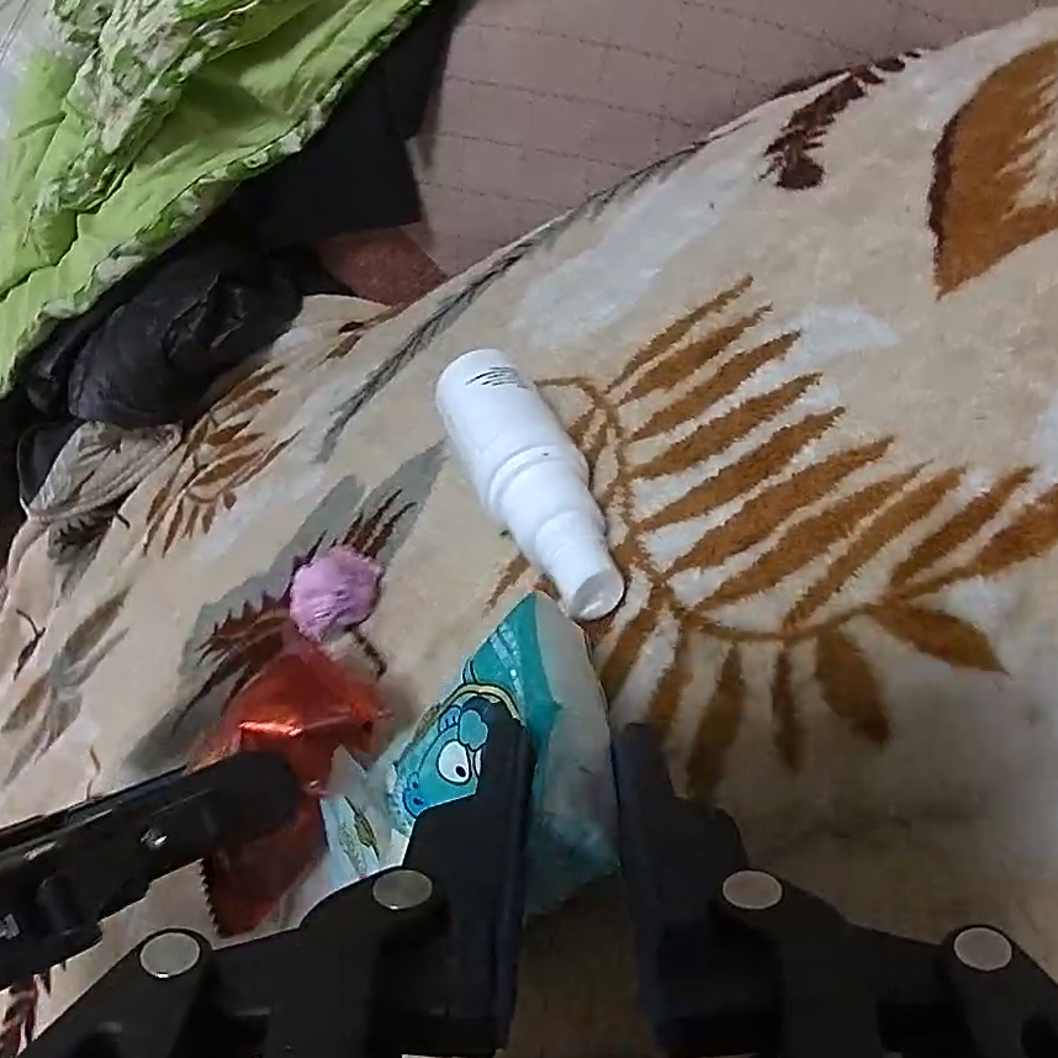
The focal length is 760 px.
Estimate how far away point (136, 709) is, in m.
0.308
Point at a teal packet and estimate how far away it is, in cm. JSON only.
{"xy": [530, 671], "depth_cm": 13.3}
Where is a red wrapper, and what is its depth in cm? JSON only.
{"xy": [305, 704], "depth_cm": 18.1}
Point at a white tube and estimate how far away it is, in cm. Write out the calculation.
Position in the image: (524, 465)
Endpoints: (489, 513), (580, 454)
Span in pixels = sqrt((580 - 489)^2 + (513 - 454)^2) = 108 px
Real span: about 2.8 cm
Depth = focal length * real span / span in pixels = 760 * 2.8 / 108 = 19.7 cm
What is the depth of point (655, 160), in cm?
35.5
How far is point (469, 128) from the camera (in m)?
0.369
